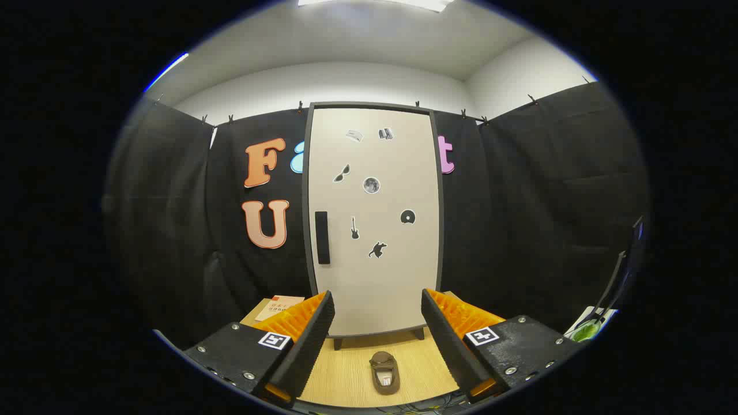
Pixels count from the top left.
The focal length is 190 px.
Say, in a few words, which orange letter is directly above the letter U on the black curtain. The letter F
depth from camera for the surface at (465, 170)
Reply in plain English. I'd estimate 1045 millimetres.
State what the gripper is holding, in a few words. Nothing, it is empty
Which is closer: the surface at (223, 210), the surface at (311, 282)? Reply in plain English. The surface at (311, 282) is closer.
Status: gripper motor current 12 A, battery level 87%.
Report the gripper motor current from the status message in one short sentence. The gripper motor current is 12 A.
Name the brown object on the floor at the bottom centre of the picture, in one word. Shoe
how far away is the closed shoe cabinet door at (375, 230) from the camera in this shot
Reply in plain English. Estimated at 417 millimetres.
